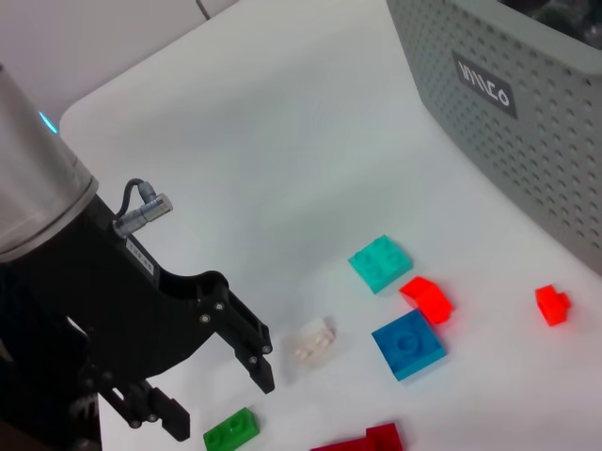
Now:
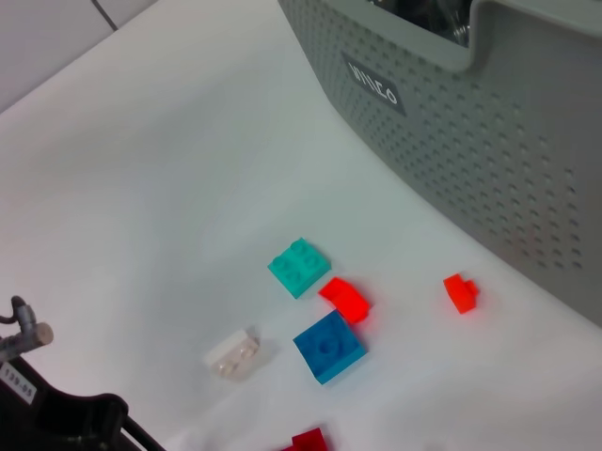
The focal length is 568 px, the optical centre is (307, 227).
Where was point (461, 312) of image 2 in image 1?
[550, 325]
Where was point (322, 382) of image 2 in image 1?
[398, 379]
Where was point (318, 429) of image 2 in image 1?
[393, 424]
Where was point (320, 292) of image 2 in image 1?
[401, 290]
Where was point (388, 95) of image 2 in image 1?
[500, 96]
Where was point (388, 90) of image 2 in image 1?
[500, 91]
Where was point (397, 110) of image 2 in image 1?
[507, 112]
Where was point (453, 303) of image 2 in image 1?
[543, 315]
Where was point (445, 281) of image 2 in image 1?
[536, 291]
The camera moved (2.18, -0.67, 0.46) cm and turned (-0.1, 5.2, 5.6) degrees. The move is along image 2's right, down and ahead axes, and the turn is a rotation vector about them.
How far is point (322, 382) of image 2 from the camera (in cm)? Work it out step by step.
In image 1: (398, 379)
Lens distortion: small
Without the rotation = (398, 379) rotated by (0.1, -5.2, -5.6) degrees = (360, 369)
Shift in x = 360 − 322 = 38 px
Pixels from centre = 360 − 307 = 53 px
Depth = (focal length × move right − pixels from centre × move ahead) ÷ shift = (568 × 2.18 − 53 × 0.46) ÷ 38 = (1238.24 − 24.38) ÷ 38 = 1213.86 ÷ 38 = 31.9 cm
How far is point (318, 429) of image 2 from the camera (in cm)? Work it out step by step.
In image 1: (393, 424)
Lens distortion: small
Without the rotation = (393, 424) rotated by (0.1, -5.2, -5.6) degrees = (359, 414)
Shift in x = 359 − 318 = 41 px
Pixels from centre = 359 − 307 = 52 px
Depth = (focal length × move right − pixels from centre × move ahead) ÷ shift = (568 × 2.18 − 52 × 0.46) ÷ 41 = (1238.24 − 23.92) ÷ 41 = 1214.32 ÷ 41 = 29.6 cm
